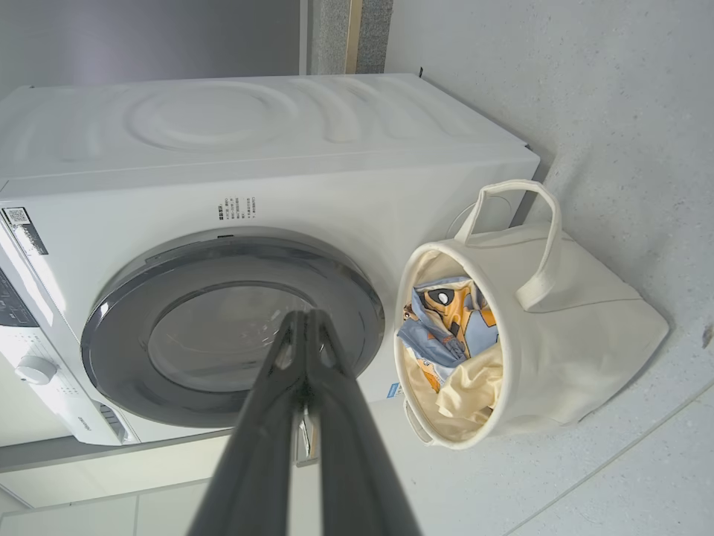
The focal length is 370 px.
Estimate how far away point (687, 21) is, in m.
0.37
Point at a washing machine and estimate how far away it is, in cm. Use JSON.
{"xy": [139, 214], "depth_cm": 43.9}
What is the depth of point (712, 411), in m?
0.38
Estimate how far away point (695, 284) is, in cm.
38.7
